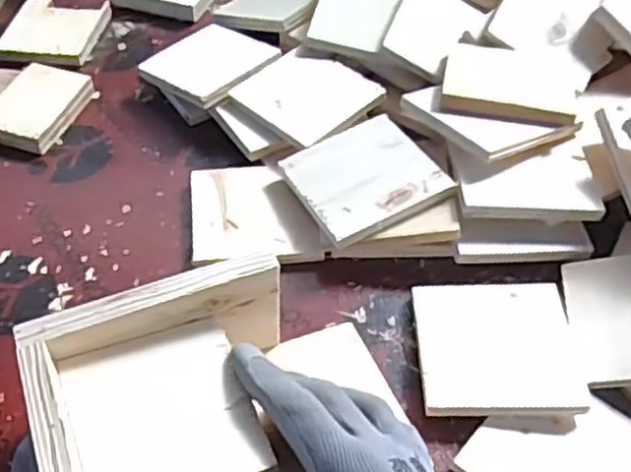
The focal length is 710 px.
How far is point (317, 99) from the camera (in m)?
0.552
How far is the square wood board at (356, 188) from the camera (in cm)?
49.6
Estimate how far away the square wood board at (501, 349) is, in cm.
43.3
